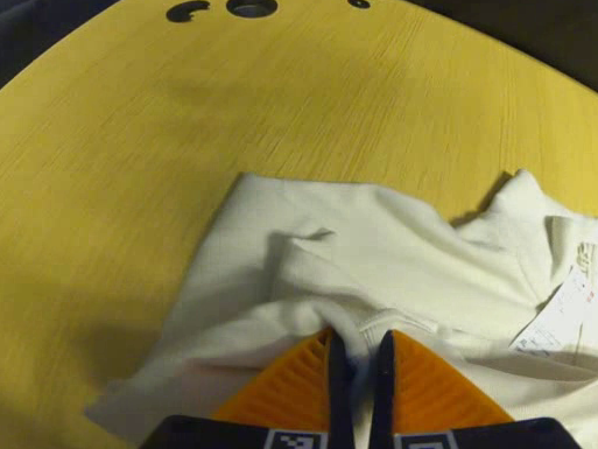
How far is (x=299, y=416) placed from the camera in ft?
0.294

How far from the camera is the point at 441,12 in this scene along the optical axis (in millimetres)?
354

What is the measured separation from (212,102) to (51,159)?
139 millimetres

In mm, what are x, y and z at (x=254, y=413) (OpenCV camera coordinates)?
(-15, 60, 91)

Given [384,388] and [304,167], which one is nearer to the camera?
[384,388]

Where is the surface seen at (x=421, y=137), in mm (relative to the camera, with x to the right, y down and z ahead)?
(97, -78, 277)

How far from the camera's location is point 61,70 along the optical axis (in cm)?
27.5

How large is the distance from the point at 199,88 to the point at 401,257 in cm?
21.4

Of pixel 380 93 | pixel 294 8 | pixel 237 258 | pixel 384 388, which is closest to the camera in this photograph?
pixel 384 388

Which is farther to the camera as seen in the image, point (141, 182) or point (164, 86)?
point (164, 86)

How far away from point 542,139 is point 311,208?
0.802ft

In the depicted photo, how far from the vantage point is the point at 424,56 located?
0.326 metres

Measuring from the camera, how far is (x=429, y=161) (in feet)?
0.876

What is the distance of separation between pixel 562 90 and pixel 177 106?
0.419 metres

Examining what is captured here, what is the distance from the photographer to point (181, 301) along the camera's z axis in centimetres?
19.8

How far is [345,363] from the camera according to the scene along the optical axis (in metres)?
0.120

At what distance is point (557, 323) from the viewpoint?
20.6cm

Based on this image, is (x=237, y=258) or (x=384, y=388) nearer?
(x=384, y=388)

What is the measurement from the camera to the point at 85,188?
0.228 m

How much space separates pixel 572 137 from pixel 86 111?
0.462 meters

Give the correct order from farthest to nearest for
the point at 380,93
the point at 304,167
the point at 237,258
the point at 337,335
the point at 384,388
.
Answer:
the point at 380,93
the point at 304,167
the point at 237,258
the point at 337,335
the point at 384,388

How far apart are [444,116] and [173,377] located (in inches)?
11.69

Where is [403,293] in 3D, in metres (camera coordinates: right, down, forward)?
(0.060, 0.047, 0.211)
